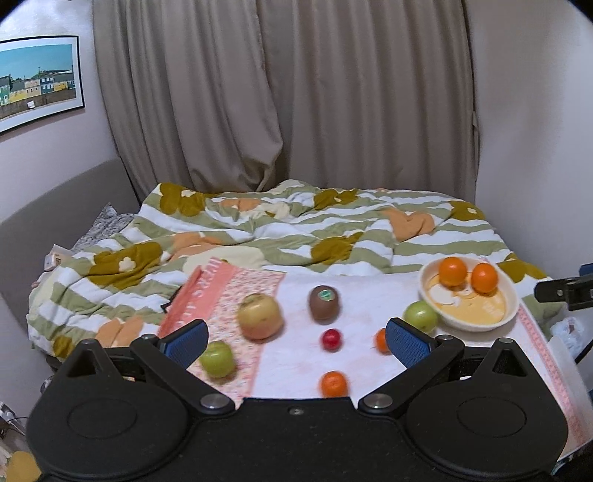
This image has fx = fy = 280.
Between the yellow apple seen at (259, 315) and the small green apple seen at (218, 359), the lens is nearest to the small green apple.
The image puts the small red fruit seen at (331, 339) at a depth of 38 centimeters.
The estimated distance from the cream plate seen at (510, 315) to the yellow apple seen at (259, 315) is 40 centimeters.
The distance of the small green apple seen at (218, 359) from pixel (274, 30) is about 152 centimeters.
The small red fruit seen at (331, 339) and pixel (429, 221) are 85 centimeters apart.
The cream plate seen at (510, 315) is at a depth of 34 centimeters.
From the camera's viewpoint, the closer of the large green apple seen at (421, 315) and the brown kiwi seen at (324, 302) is the large green apple.
